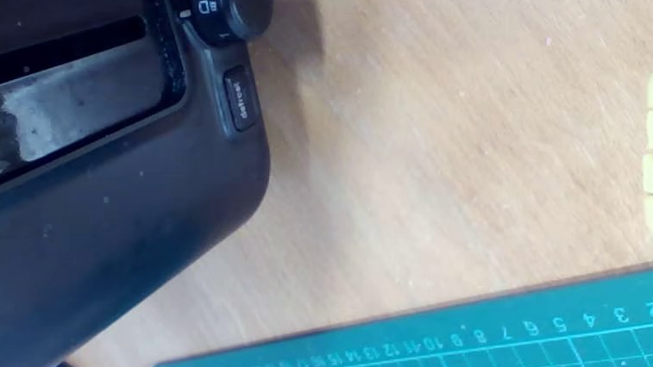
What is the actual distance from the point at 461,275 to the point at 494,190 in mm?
55

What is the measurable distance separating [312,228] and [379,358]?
9.0cm

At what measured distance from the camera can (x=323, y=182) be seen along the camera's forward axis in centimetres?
37.2

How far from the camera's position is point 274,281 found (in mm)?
424

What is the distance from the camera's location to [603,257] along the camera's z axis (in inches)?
12.04

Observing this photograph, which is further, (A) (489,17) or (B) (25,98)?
(A) (489,17)

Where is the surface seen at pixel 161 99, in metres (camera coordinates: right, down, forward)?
(-0.071, -0.036, 0.272)

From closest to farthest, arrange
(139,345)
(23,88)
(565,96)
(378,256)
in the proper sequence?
(23,88) < (565,96) < (378,256) < (139,345)

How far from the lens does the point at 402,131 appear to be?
1.092ft

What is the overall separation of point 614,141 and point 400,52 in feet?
0.341

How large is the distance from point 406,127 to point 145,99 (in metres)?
0.136

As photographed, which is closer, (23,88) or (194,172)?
(23,88)

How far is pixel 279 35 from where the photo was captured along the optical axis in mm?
349

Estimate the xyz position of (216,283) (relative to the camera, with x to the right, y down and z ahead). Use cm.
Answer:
(-7.8, 7.1, 45.5)

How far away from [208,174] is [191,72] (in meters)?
0.048

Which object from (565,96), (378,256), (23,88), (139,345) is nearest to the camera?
(23,88)

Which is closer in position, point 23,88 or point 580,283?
point 23,88

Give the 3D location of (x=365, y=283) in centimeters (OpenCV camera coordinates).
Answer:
(2.3, 6.0, 38.4)

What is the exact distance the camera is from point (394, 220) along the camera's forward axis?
357mm

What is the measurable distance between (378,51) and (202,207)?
118mm

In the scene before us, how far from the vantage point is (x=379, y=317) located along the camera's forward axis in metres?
0.388

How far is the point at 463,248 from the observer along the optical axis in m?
0.342

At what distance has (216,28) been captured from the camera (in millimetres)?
277
